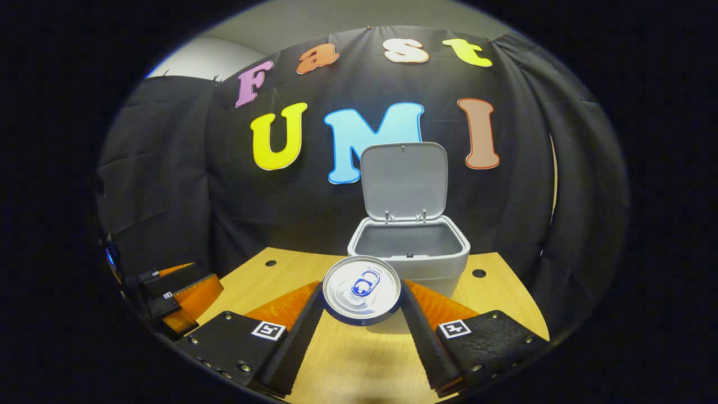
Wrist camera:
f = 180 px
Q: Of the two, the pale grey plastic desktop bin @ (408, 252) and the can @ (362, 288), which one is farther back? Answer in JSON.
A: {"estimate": "pale grey plastic desktop bin"}
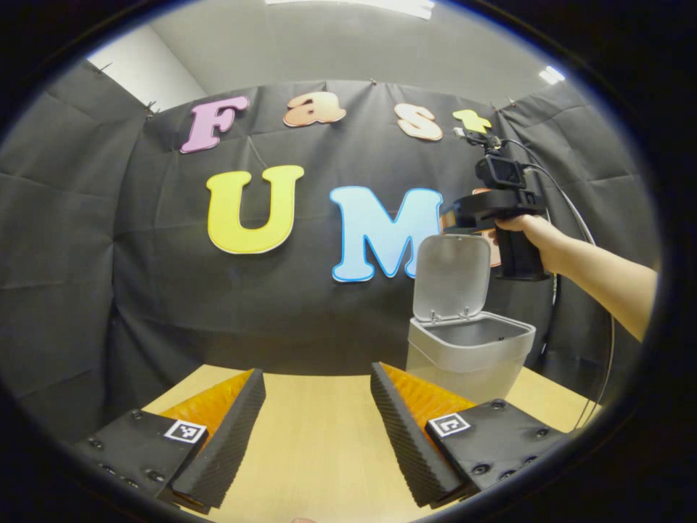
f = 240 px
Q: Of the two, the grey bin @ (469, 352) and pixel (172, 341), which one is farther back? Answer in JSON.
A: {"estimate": "pixel (172, 341)"}
